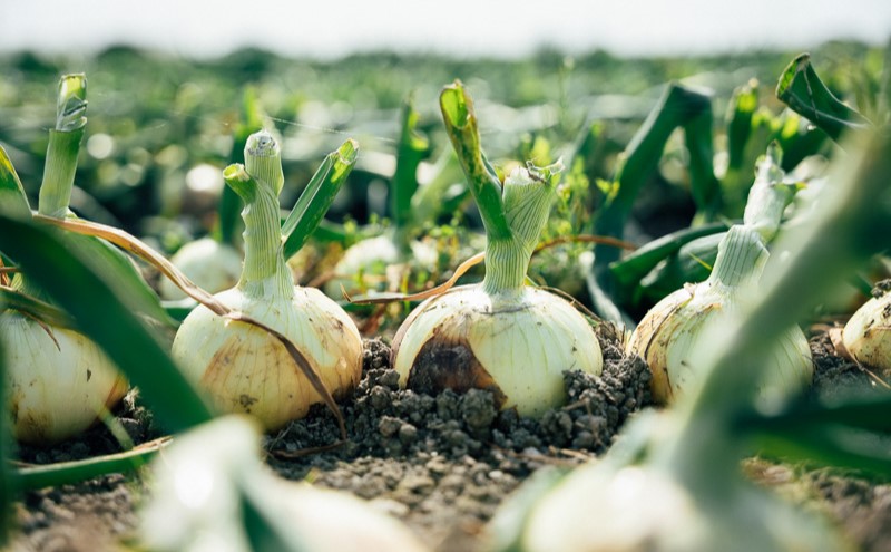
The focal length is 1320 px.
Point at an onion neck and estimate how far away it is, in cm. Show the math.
Location: (522, 232)
Edge pixels: (498, 292), (534, 176)
Span in pixels = √((534 − 498)² + (292 − 176)²) = 121 px
Physical span ≈ 5.2 cm
Depth = focal length × physical span / span in pixels = 1320 × 5.2 / 121 = 56.7 cm
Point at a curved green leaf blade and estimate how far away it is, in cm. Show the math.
Location: (317, 196)
Edge pixels: (285, 258), (353, 139)
Span in pixels = √((353 − 285)² + (258 − 139)²) = 137 px
Physical span ≈ 6.1 cm
Depth = focal length × physical span / span in pixels = 1320 × 6.1 / 137 = 58.8 cm
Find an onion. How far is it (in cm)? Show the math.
Location: (502, 303)
Edge pixels: (458, 83), (502, 406)
Span in pixels = √((502 − 458)² + (406 − 83)²) = 326 px
Physical span ≈ 13.7 cm
Depth = focal length × physical span / span in pixels = 1320 × 13.7 / 326 = 55.5 cm
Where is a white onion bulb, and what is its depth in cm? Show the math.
Location: (273, 306)
Edge pixels: (255, 134), (275, 428)
Span in pixels = √((275 − 255)² + (428 − 134)²) = 295 px
Physical span ≈ 12.5 cm
Depth = focal length × physical span / span in pixels = 1320 × 12.5 / 295 = 55.9 cm
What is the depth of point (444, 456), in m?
0.525
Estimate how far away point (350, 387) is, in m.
0.580
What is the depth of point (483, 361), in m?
0.545
